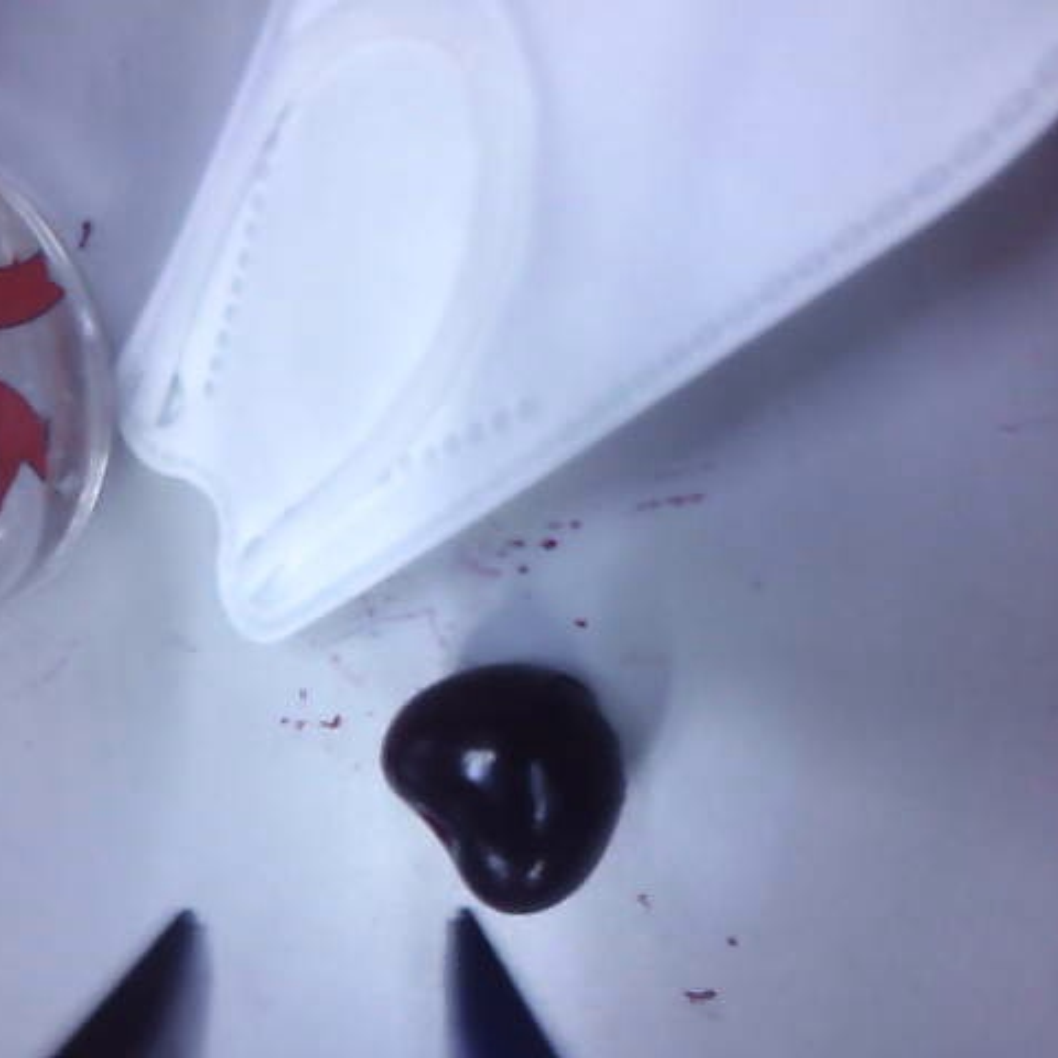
The distance between the lens and the cherry is 118 mm.
To grasp the cherry, the gripper must open about 25 mm.
In the real scene, the white face mask at (585, 245) and the cherry at (508, 781) are separated by 61 mm, point to point.
